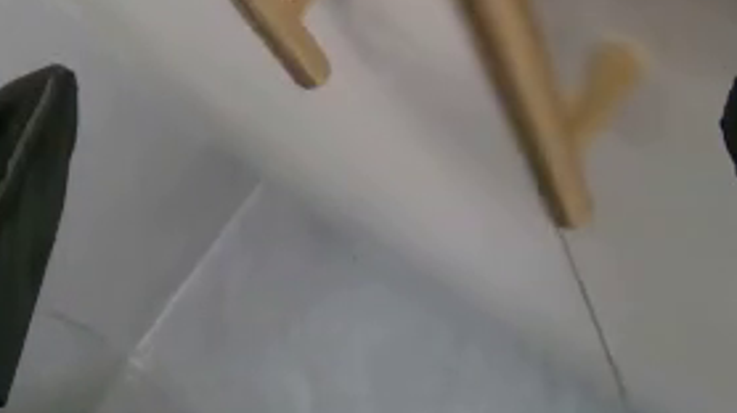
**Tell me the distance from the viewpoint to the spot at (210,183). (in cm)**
86.8 cm

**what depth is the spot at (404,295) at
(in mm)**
833 mm

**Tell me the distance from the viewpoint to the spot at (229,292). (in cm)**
90.5 cm

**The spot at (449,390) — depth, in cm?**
79.1 cm

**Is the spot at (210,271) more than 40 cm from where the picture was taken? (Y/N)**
Y

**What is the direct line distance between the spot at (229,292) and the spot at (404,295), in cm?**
19.0 cm

